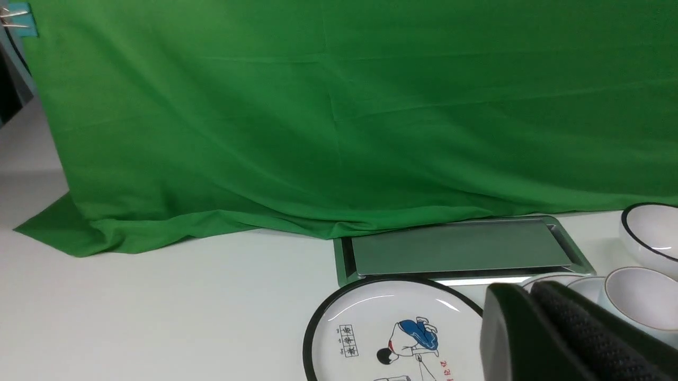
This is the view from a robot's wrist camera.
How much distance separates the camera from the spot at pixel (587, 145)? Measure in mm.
roughly 596 mm
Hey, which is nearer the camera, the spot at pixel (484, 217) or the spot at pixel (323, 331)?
the spot at pixel (323, 331)
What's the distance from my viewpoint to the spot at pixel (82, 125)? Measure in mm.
roughly 556 mm
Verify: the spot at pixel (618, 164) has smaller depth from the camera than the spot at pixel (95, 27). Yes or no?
no
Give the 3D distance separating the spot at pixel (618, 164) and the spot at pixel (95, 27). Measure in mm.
roughly 636 mm
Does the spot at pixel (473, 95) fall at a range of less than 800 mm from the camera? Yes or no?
yes
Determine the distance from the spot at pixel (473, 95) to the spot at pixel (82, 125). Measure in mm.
roughly 452 mm
